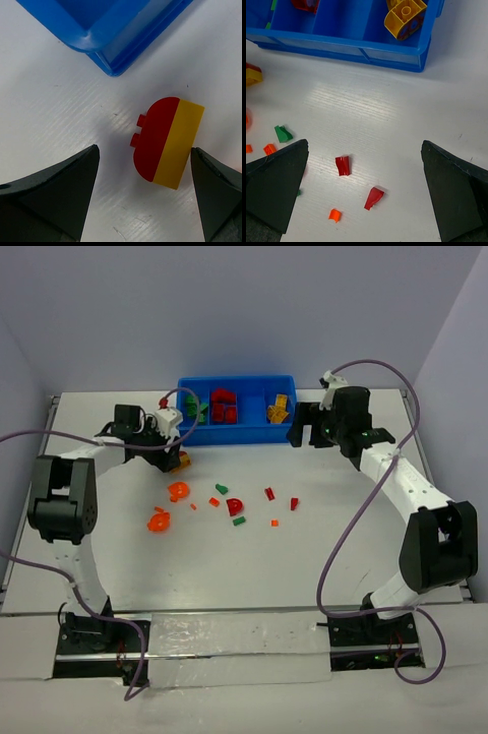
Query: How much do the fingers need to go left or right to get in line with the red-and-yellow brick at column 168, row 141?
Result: It comes to 0.7in to the right.
